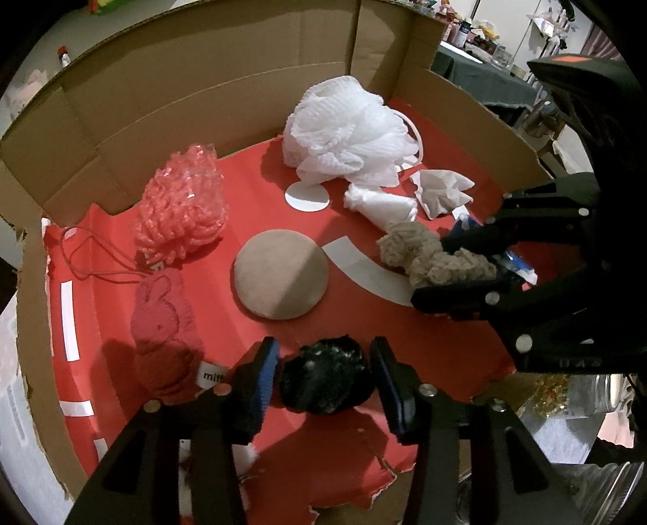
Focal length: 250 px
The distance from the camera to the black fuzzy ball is 9.2 cm.
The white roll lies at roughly 14.9 cm from the camera.
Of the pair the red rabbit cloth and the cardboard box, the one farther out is the cardboard box.
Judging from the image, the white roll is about 4.8 cm long.
